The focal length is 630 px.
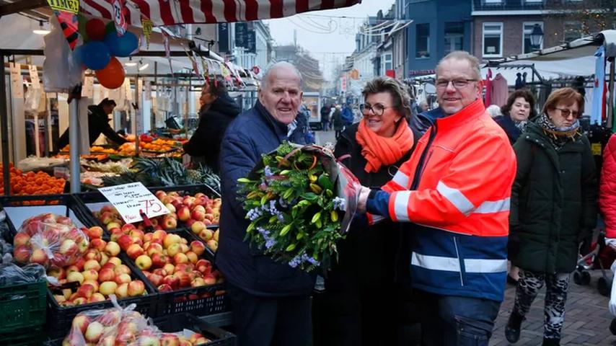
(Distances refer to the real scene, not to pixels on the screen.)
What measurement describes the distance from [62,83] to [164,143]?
8.06 m

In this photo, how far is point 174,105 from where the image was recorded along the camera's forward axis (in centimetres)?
1734

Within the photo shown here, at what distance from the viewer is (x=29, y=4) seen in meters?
3.79

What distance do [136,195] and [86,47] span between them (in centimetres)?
133

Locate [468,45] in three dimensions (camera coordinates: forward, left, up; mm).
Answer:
(41562, -10600, 8409)

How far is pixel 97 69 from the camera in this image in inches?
192

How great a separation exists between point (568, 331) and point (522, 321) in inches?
23.4

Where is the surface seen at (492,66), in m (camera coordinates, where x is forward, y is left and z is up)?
(13.66, -4.00, 2.31)

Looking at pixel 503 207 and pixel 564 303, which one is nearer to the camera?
pixel 503 207

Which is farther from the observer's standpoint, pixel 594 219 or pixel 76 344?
pixel 594 219

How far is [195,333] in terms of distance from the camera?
2.87 metres

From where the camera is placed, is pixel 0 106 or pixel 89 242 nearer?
pixel 89 242

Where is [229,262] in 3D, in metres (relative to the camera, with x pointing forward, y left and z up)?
(3.08, 0.38, -0.44)

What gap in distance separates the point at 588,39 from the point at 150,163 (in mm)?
5951

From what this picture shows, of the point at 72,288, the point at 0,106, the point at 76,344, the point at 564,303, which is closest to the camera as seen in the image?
the point at 76,344

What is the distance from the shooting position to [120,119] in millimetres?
21016

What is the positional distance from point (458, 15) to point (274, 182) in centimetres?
4140

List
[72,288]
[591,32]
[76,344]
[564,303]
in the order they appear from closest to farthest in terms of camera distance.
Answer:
1. [76,344]
2. [72,288]
3. [564,303]
4. [591,32]

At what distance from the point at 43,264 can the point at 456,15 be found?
41.3 m

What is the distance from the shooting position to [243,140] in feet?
9.80

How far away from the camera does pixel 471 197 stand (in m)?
2.76

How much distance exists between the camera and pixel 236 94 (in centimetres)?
2519

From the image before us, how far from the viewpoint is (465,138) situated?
288 cm
